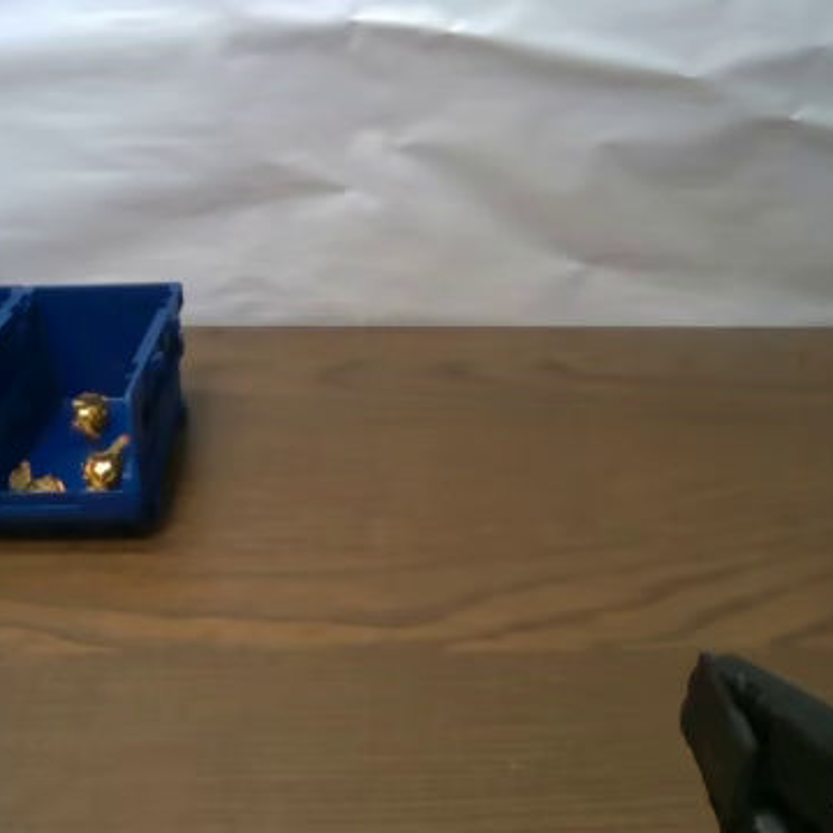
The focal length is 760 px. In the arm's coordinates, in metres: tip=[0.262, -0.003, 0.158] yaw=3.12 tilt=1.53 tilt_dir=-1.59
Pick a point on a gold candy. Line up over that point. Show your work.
Gold candy: pixel (105, 461)
Spot straight below the gripper: below the picture
Offset right in the picture ~ -0.134 m
Offset up in the picture ~ 0.270 m
Picture right, in the arm's axes = (cos(yaw), sin(yaw)) = (cos(3.12), sin(3.12)) = (-1.000, 0.022)
Picture up, in the arm's axes = (-sin(yaw), cos(yaw)) = (-0.022, -1.000)
Move = offset right * picture right + offset up * picture up = -0.134 * (-1.000, 0.022) + 0.270 * (-0.022, -1.000) = (0.128, -0.273) m
Goal = tip + move = (0.262, -0.003) + (0.128, -0.273) = (0.390, -0.276) m
Length of the move = sqrt(0.128**2 + (-0.273)**2) = 0.302 m
Already lined up (within 0.02 m)? 0.302 >= 0.02, so no
